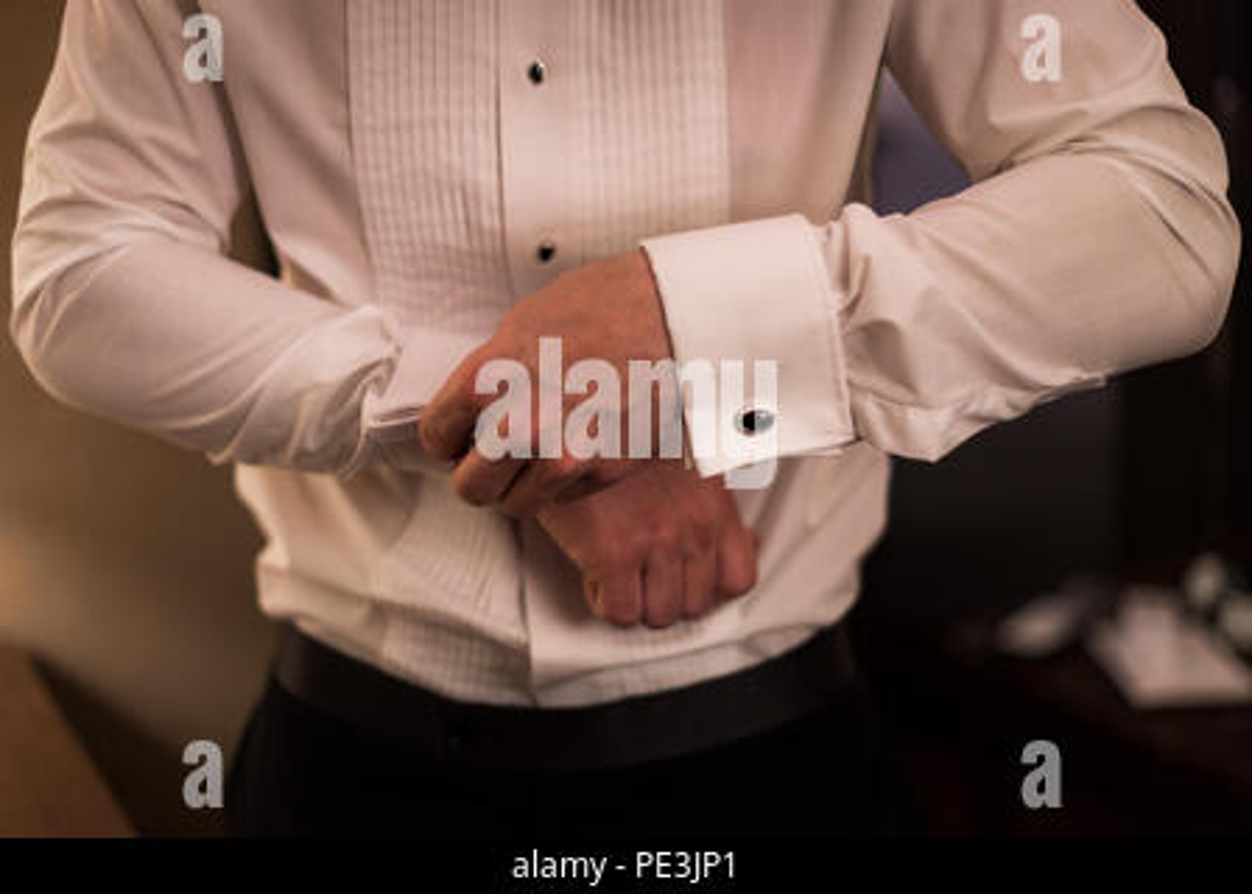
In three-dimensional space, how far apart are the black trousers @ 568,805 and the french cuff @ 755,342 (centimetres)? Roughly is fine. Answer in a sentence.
The distance from the black trousers @ 568,805 to the french cuff @ 755,342 is 31 centimetres.
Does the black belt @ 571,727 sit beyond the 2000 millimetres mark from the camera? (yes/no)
No
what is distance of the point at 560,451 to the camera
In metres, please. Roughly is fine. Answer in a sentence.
The z-distance from the camera to the point at 560,451 is 0.86 metres.
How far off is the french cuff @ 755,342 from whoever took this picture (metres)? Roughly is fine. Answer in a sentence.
Seen from the camera, the french cuff @ 755,342 lies at a depth of 0.87 metres.
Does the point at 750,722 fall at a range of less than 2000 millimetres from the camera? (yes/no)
Yes
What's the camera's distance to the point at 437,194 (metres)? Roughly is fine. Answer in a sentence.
Along the camera's viewing axis, the point at 437,194 is 0.95 metres out.
